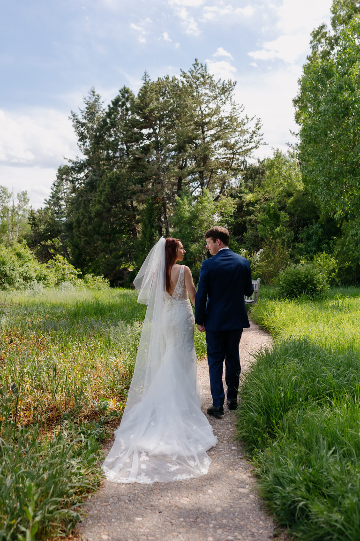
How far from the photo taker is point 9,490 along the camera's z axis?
2.21m

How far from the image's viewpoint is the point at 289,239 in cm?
2200

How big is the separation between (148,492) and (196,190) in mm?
26692

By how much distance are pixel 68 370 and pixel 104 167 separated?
3078cm

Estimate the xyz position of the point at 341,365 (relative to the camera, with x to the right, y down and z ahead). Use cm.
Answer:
(197, 115, 427)

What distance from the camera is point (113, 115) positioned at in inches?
1241

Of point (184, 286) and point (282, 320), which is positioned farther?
point (282, 320)

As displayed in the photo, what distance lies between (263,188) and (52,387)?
932 inches

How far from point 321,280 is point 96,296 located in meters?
8.35

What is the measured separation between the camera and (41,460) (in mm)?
2764

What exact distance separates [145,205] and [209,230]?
2678 centimetres

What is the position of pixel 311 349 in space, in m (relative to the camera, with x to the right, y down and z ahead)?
(1.84, 1.11, 4.94)

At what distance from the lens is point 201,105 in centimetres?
2569

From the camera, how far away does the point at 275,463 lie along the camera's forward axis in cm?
274

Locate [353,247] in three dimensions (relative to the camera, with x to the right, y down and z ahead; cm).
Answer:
(745, -100, 1514)

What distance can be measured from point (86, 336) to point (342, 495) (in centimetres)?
513

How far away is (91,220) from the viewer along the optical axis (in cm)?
3216

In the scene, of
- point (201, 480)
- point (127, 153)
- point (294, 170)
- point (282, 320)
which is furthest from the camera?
point (127, 153)

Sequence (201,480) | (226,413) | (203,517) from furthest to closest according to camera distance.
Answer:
1. (226,413)
2. (201,480)
3. (203,517)

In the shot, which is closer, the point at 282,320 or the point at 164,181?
the point at 282,320

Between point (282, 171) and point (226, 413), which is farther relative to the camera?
point (282, 171)

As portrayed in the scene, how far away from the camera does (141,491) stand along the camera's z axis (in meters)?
2.79

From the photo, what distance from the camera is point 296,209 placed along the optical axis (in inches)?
893
